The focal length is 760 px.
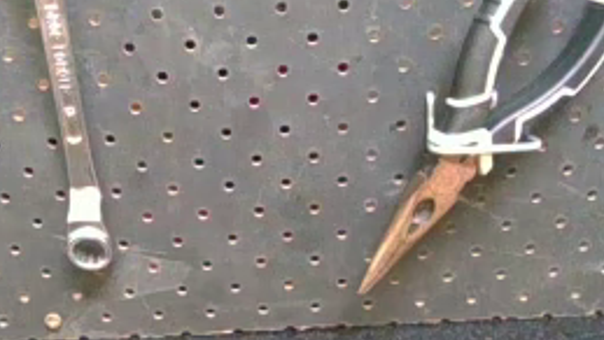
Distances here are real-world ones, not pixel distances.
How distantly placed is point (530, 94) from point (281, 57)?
104mm

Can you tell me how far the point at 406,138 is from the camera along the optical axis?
34.9 cm

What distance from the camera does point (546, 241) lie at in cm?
37.3

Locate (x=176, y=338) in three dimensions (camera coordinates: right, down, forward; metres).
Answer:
(-0.064, 0.085, 0.372)

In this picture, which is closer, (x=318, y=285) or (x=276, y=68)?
(x=276, y=68)

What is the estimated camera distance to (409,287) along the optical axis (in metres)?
0.376

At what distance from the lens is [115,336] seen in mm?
370

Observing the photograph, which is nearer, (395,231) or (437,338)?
(395,231)

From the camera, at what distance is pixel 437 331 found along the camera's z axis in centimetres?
37.8

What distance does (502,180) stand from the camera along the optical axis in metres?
0.360

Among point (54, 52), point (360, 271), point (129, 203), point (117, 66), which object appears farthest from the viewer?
point (360, 271)

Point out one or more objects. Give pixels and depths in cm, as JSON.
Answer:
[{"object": "silver wrench", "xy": [57, 54], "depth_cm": 30.6}]

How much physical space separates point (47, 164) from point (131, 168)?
3.8cm

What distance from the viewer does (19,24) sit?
315 mm

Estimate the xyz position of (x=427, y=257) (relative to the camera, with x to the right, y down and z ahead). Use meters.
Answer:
(0.060, 0.043, 0.371)

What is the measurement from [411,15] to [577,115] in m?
0.089

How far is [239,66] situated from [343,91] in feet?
0.155

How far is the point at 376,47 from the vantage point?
0.334 metres
